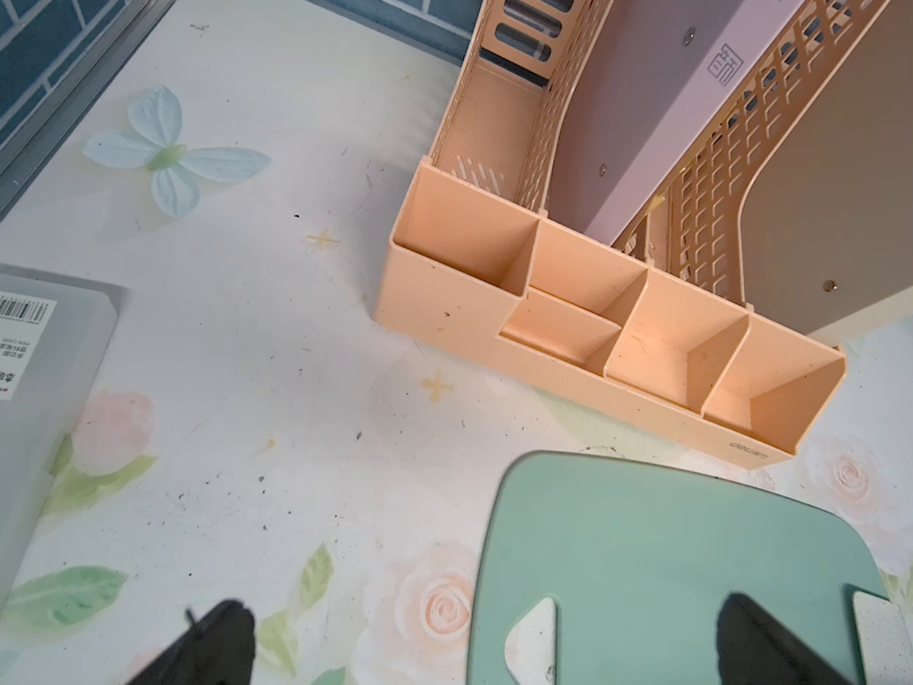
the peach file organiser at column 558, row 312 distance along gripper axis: 9.3 inches
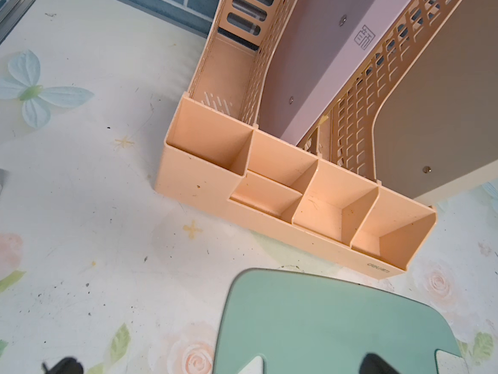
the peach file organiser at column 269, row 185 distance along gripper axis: 9.2 inches
